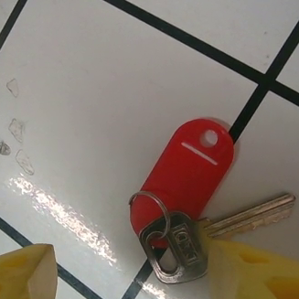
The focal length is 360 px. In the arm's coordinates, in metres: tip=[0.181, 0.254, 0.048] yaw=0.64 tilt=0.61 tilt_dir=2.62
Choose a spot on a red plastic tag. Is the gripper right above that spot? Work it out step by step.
Red plastic tag: pixel (186, 165)
Spot straight below the gripper: (156, 234)
Gap right in the image ≈ 0.010 m
Gap up in the image ≈ 0.024 m
Image right, in the arm's axes = (cos(yaw), sin(yaw)) = (cos(0.64), sin(0.64)) = (0.802, 0.597)
Image up, in the arm's axes = (-sin(yaw), cos(yaw)) = (-0.597, 0.802)
Move = gap right × image right + gap up × image up = 0.010 × (0.802, 0.597) + 0.024 × (-0.597, 0.802) = (-0.006, 0.025) m
Goal = tip + move = (0.181, 0.254) + (-0.006, 0.025) = (0.175, 0.279) m
Distance to move = √((-0.006)² + 0.025²) = 0.026 m
Lined up (within 0.02 m)? 0.026 ≥ 0.02, so no
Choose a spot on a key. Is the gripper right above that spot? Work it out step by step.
Key: pixel (179, 245)
Spot straight below the gripper: (156, 234)
Gap right in the image ≈ 0.007 m
Gap up in the image ≈ -0.004 m
Image right, in the arm's axes = (cos(yaw), sin(yaw)) = (cos(0.64), sin(0.64)) = (0.802, 0.597)
Image up, in the arm's axes = (-sin(yaw), cos(yaw)) = (-0.597, 0.802)
Move = gap right × image right + gap up × image up = 0.007 × (0.802, 0.597) + (-0.004) × (-0.597, 0.802) = (0.008, 0.001) m
Goal = tip + move = (0.181, 0.254) + (0.008, 0.001) = (0.189, 0.255) m
Distance to move = √(0.008² + 0.001²) = 0.008 m
Lined up (within 0.02 m)? 0.008 < 0.02, so yes
